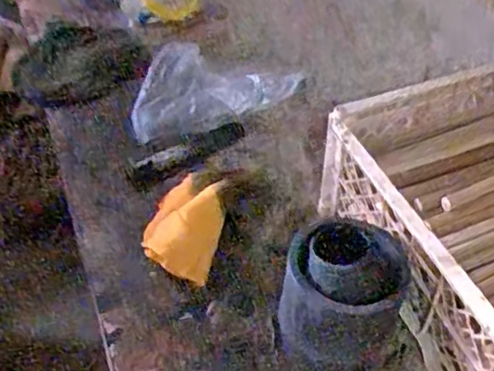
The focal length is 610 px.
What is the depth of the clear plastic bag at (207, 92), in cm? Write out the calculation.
Edge pixels: (134, 134), (304, 76)
True size ≈ 22.3 cm
Apparent size = sqrt((304 - 134)^2 + (134 - 76)^2) = 180 px
Distance = focal length * true size / apparent size = 610 * 22.3 / 180 = 75.6 cm
